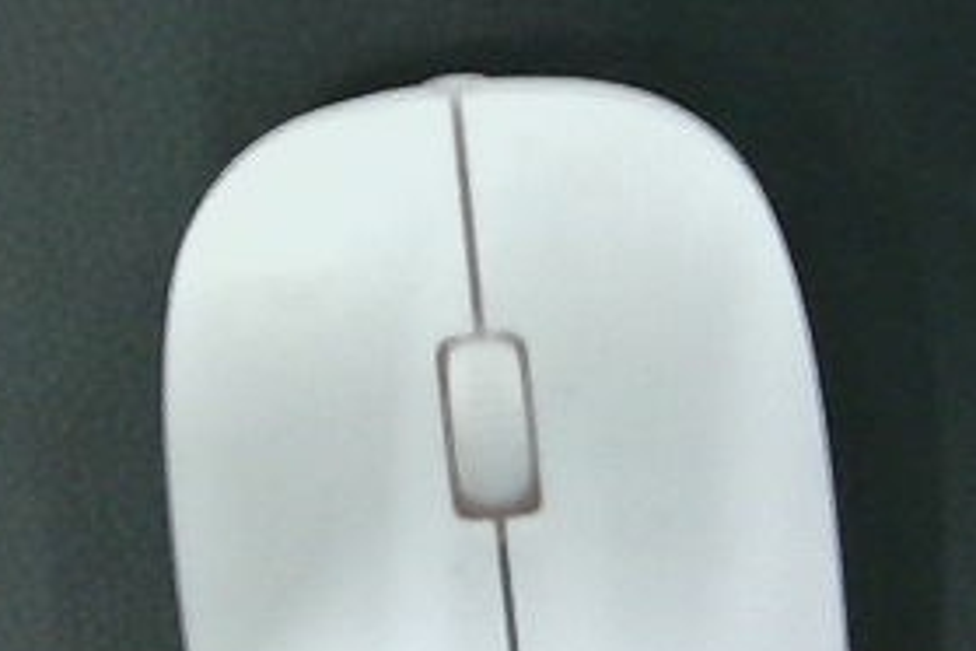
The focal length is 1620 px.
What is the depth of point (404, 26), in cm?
14.9
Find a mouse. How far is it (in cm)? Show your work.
Location: (505, 488)
Endpoints: (173, 550), (834, 516)
Size in the image = sqrt((834 - 173)^2 + (550 - 516)^2) = 662 px
Actual size: about 5.6 cm
Distance from the camera = focal length * actual size / size in the image = 1620 * 5.6 / 662 = 13.7 cm
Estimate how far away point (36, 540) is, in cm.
16.4
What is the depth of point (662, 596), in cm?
13.6
